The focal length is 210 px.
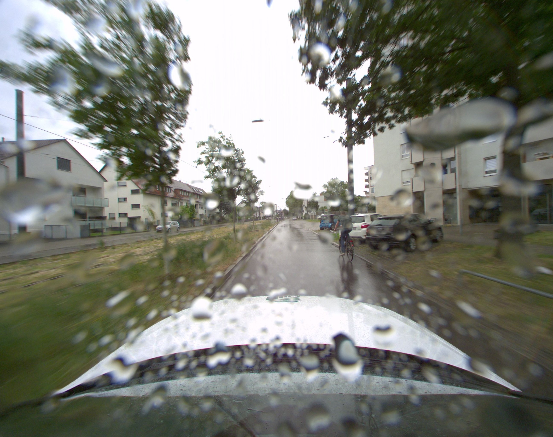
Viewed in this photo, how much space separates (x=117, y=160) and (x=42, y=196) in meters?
27.3

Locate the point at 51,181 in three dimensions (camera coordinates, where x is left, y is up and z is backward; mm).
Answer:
(24609, 3824, -22256)

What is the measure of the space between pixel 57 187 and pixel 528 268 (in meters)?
35.3

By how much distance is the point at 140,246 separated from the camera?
12.7 meters

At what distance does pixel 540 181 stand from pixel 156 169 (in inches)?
918

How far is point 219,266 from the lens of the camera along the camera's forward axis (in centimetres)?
587

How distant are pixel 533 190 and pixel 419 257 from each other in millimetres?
20642

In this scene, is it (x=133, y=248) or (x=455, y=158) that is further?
(x=455, y=158)

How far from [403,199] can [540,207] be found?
10.0 meters

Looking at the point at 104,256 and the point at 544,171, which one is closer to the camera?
the point at 104,256

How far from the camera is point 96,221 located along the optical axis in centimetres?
2677

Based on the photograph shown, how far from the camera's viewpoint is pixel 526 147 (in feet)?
49.4

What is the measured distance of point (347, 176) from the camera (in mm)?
14886

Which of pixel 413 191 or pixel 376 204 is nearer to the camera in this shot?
pixel 413 191

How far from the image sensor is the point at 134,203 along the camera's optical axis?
3586 cm

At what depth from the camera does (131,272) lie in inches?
233

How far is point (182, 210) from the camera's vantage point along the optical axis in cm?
4065

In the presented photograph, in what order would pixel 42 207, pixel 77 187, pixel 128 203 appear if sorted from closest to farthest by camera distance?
pixel 42 207 < pixel 77 187 < pixel 128 203

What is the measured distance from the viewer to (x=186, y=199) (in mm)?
50115

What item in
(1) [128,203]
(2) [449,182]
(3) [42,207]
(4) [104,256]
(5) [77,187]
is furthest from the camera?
(1) [128,203]

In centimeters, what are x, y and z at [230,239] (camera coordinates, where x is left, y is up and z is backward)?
(286, -126, -1200)

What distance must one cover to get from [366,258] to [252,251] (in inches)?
180

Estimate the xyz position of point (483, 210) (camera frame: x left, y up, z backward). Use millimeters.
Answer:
(-19132, 646, -19528)
